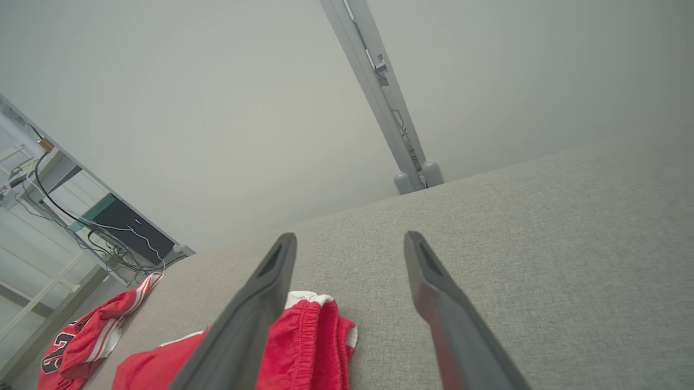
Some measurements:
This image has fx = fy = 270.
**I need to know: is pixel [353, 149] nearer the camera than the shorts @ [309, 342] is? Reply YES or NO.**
NO

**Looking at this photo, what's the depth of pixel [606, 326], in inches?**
6.9 in

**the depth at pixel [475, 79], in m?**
0.516 m

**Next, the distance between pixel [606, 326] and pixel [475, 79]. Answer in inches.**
18.5 in

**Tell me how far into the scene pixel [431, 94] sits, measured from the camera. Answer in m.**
0.551 m

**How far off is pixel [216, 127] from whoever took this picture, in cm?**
68.8 cm

